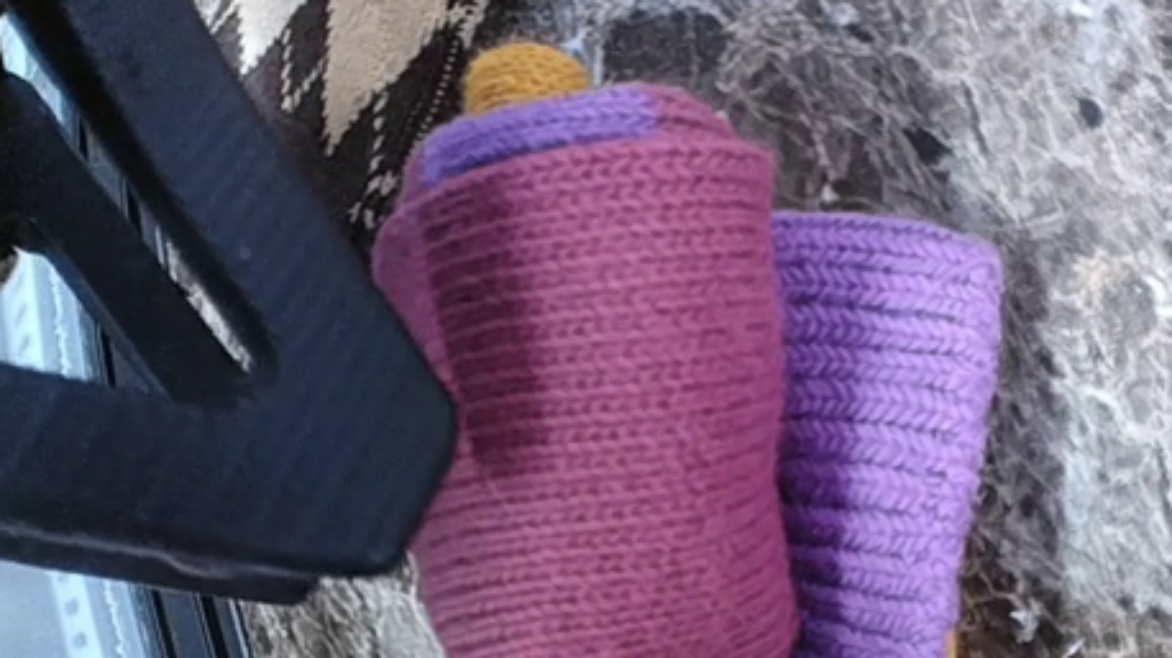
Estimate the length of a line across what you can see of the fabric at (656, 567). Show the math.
Physical span ≈ 3.1 cm
Endpoints: (424, 584), (786, 559)
Span in pixels = √((786 - 424)² + (584 - 559)²) = 363 px
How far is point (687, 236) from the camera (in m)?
0.064
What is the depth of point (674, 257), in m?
0.064
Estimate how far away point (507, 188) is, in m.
0.065
